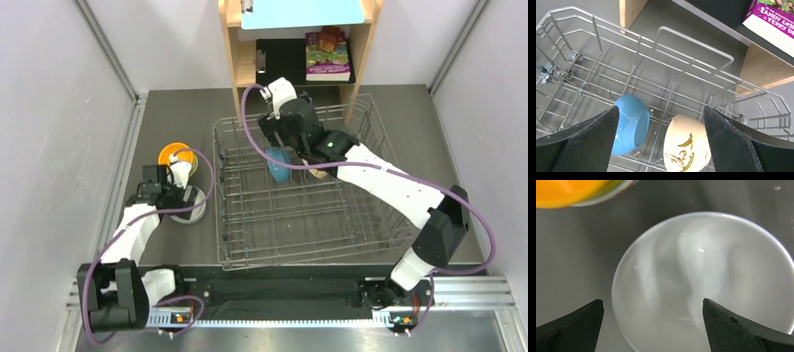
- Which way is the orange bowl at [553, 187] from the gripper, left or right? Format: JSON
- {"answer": "left"}
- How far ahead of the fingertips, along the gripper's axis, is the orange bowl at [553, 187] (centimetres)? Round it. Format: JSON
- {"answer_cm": 1}
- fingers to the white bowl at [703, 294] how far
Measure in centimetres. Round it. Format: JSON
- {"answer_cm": 6}
